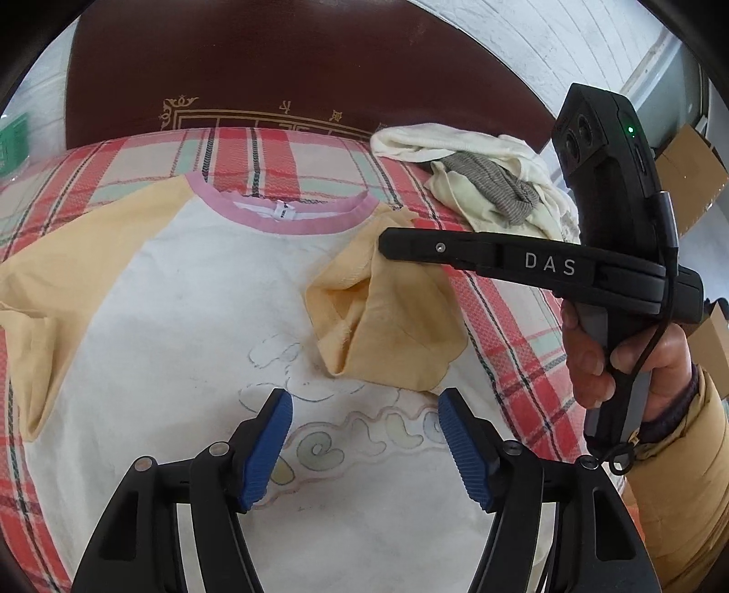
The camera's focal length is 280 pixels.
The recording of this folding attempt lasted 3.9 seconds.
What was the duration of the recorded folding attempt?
3.9 seconds

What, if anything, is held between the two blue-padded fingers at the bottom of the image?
The blue-padded fingers are open and are not holding anything.

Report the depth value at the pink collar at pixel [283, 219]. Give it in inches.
7.6 inches or so.

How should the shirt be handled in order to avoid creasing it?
Grip gently and smooth it flat.

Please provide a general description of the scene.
A garment with a pale body and yellow sleeves is spread out on a plaid cloth, in front of a dark brown panel with gold decoration. A person's hand on the right holds a black device marked "DAS", and a pile of fabric lies behind it. Two black gripper fingers with blue pads extend into view from the bottom.

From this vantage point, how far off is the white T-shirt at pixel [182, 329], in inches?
It's roughly 4.9 inches from the lens.

